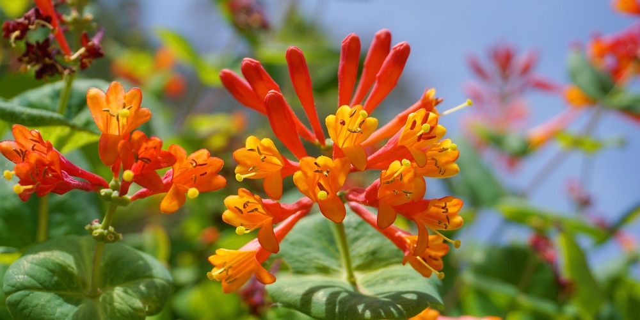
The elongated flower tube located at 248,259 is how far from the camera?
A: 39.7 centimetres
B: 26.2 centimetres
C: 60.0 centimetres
B
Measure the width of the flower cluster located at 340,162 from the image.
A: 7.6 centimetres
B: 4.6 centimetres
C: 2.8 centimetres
A
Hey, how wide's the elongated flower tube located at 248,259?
1.3 centimetres.
